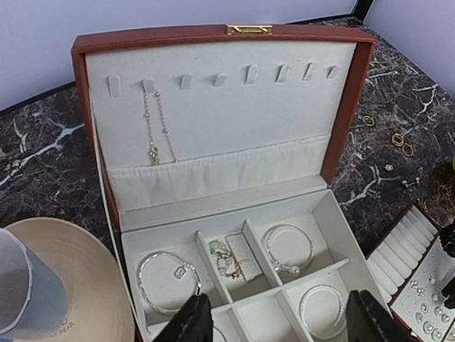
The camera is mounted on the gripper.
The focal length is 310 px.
- Tapping the cream plate at [96, 331] on its right edge sends it which way, away from the centre or toward the centre of the image?
= away from the centre
- Which side border of the image, left or right, has less space between it and the cream plate at [96, 331]?
= left
